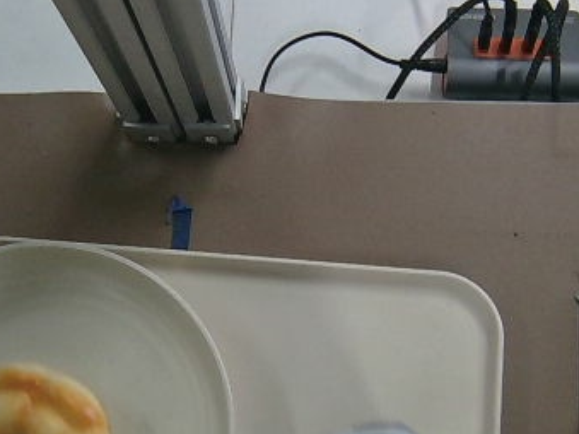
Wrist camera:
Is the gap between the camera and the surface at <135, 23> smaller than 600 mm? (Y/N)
Y

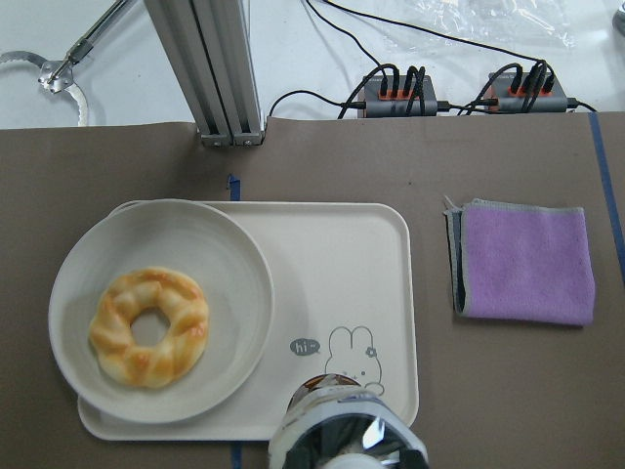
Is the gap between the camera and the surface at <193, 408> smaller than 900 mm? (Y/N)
Y

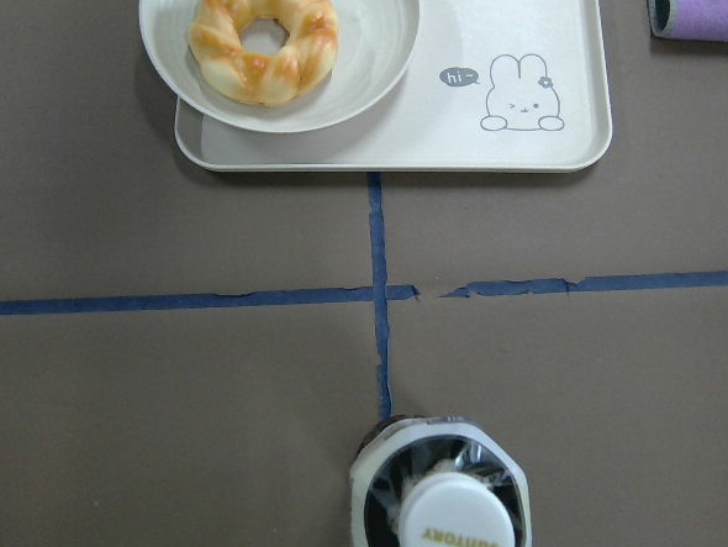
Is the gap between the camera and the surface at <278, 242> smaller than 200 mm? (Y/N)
N

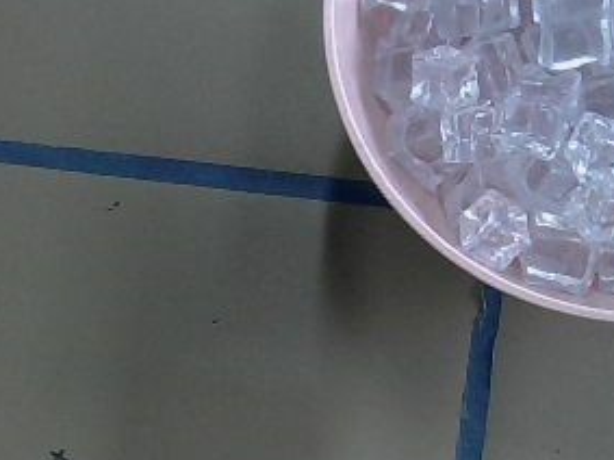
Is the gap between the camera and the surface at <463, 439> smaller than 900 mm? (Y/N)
Y

